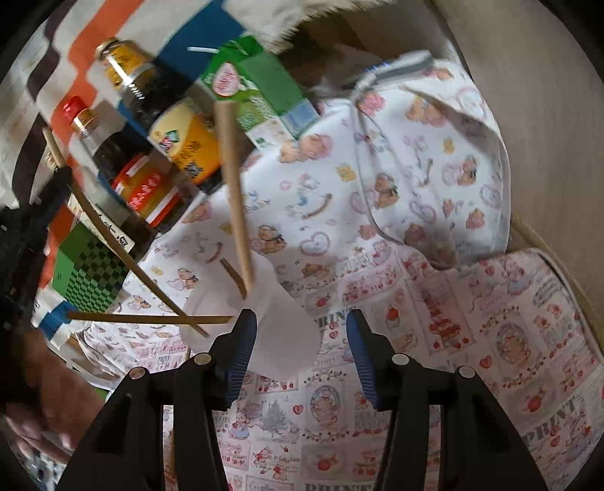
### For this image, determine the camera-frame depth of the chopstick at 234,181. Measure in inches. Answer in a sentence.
The range from the camera to the chopstick at 234,181 is 3.7 inches.

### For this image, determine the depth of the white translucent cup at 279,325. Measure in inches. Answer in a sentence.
The range from the camera to the white translucent cup at 279,325 is 6.6 inches.

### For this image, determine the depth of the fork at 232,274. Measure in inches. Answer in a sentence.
The range from the camera to the fork at 232,274 is 8.1 inches.

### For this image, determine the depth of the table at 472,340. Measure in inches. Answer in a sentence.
The range from the camera to the table at 472,340 is 5.3 inches.

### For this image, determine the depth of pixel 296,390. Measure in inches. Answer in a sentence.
The range from the camera to pixel 296,390 is 7.4 inches.

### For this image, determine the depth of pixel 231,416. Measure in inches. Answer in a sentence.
The range from the camera to pixel 231,416 is 7.9 inches.

